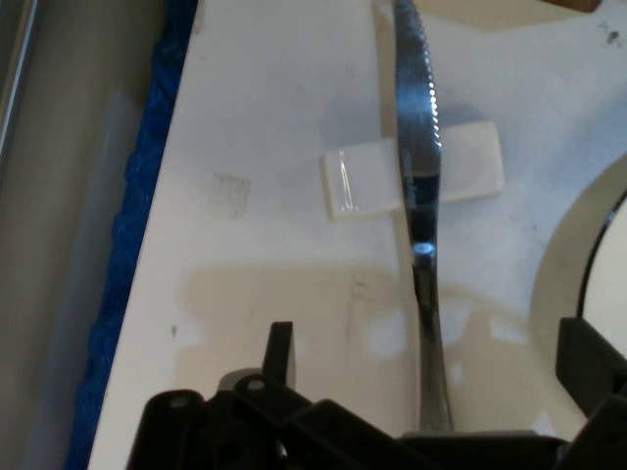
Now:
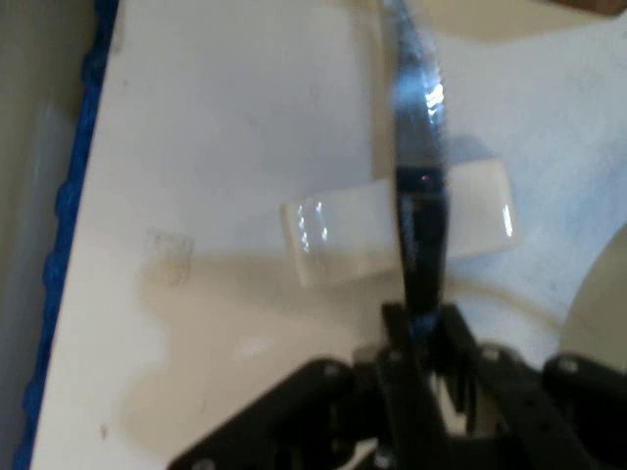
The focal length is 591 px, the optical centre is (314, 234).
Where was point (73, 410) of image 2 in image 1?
[152, 312]
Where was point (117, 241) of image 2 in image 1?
[191, 181]
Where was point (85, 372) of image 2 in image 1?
[163, 283]
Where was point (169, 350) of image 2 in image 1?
[228, 267]
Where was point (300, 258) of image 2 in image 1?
[334, 196]
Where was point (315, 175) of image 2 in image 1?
[348, 133]
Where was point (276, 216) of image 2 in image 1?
[316, 165]
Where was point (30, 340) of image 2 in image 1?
[94, 295]
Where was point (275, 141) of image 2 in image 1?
[317, 106]
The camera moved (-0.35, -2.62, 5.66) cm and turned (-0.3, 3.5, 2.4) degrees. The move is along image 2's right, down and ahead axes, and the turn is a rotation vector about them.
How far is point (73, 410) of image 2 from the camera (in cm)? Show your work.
Same point in image 1: (152, 312)
Lens distortion: small
With the camera's turn undone = (152, 312) rotated by (0.3, -3.5, -2.4) degrees = (116, 318)
Disparity in y = 318 - 410 = -92 px
Pixels from centre = 318 - 234 = 84 px
Depth = (focal length × move down - pixels from centre × move ahead) / disparity = (591 × (-2.62) - 84 × 5.66) / (-92) = (-1548.42 - 475.44) / (-92) = -2023.86 / (-92) = 22.0 cm
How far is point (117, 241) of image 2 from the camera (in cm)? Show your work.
Same point in image 1: (191, 181)
Lens distortion: small
With the camera's turn undone = (191, 181) rotated by (0.3, -3.5, -2.4) degrees = (151, 183)
Disparity in y = 183 - 241 = -58 px
Pixels from centre = 183 - 234 = -51 px
Depth = (focal length × move down - pixels from centre × move ahead) / disparity = (591 × (-2.62) - (-51) × 5.66) / (-58) = (-1548.42 - (-288.66)) / (-58) = -1259.76 / (-58) = 21.7 cm
